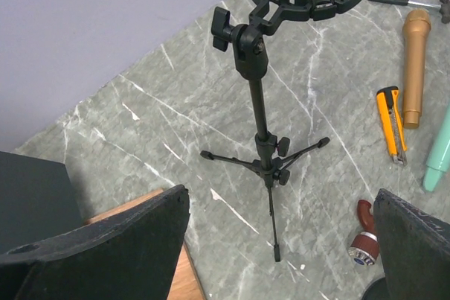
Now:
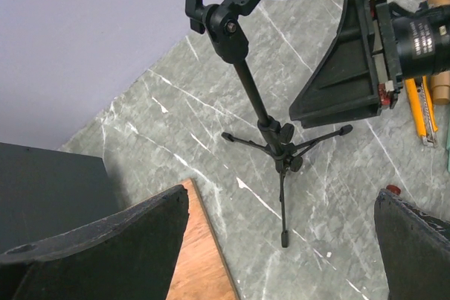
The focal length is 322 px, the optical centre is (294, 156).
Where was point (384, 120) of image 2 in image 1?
[355, 138]
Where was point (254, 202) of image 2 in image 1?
[228, 214]
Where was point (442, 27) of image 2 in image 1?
moved
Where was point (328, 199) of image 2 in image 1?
[302, 212]
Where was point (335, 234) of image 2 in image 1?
[308, 247]
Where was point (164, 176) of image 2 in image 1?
[133, 185]
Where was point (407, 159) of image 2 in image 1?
[376, 176]
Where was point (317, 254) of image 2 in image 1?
[291, 266]
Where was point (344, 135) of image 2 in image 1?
[319, 150]
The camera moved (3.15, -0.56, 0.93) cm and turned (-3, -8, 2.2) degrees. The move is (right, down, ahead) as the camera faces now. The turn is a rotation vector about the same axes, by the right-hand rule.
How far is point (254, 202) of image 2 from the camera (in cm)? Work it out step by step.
In image 1: (228, 214)
Lens distortion: small
Corrected for the turn = (228, 214) rotated by (3, 8, -2.2) degrees = (276, 197)
Disparity in x = 276 - 254 = 22 px
Pixels from centre = 276 - 294 = -18 px
Depth = (focal length × move right - pixels from centre × move ahead) / disparity = (322 × 3.15 - (-18) × 0.93) / 22 = (1014.3 - (-16.74)) / 22 = 1031.04 / 22 = 46.9 cm
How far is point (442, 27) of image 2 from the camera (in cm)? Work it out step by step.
In image 1: it moved, so can't triangulate
Estimated depth ≈ 25.9 cm
